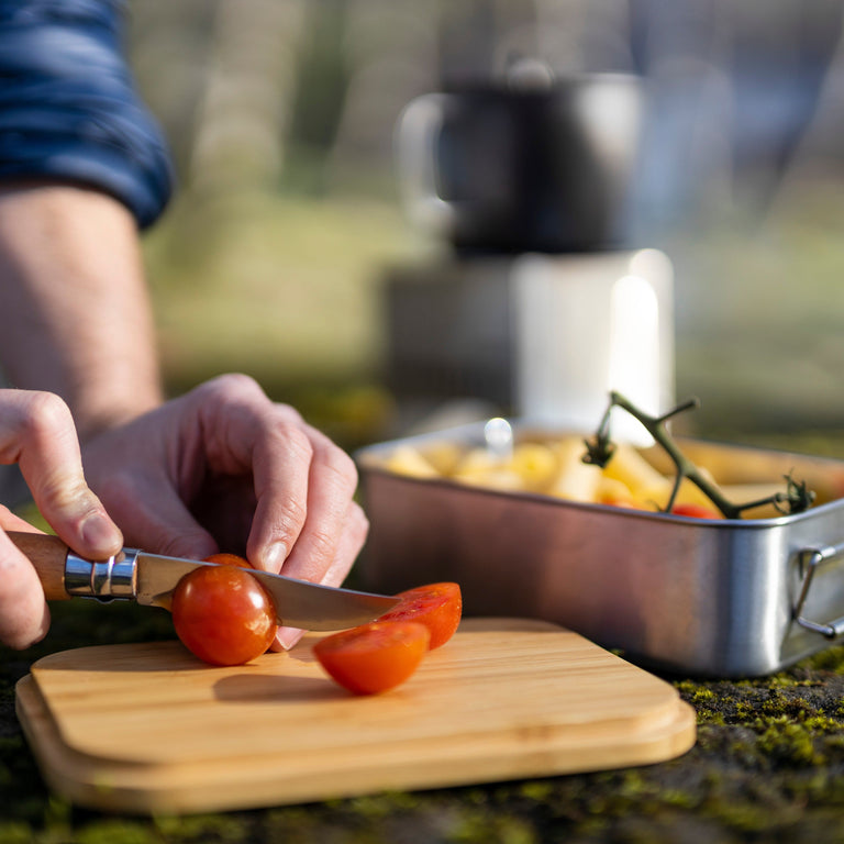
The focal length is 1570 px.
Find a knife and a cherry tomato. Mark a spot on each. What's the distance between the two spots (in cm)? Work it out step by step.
Knife: at (168, 574), depth ≈ 45.1 cm
Cherry tomato: at (374, 655), depth ≈ 41.7 cm
Difference across the image ≈ 6.3 cm
Depth difference = 45.1 − 41.7 = 3.4 cm
Straight-line distance = √(difference across the image² + depth difference²) = √(6.3² + 3.4²) = 7.2 cm
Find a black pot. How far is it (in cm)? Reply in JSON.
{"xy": [524, 164], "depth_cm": 84.3}
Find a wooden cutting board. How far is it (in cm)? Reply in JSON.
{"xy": [330, 729], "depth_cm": 40.4}
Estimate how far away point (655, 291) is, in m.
0.912
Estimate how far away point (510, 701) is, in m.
0.423
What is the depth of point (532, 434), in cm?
62.0
